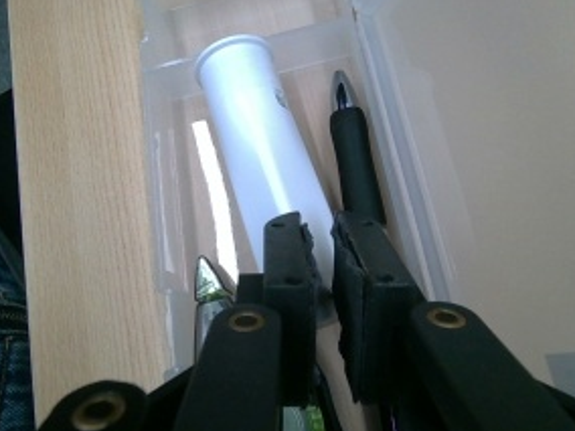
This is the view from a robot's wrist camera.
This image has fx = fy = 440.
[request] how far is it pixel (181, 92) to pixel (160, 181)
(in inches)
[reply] 1.4
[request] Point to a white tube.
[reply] (262, 144)
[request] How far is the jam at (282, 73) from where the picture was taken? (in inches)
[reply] not in view
